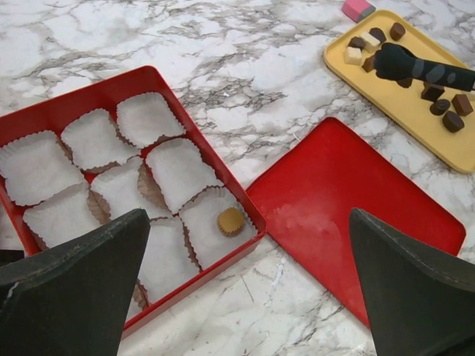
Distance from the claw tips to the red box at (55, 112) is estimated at 33.4cm.
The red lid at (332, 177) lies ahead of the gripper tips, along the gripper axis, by 20.7cm.
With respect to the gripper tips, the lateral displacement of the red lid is 10.2cm right.
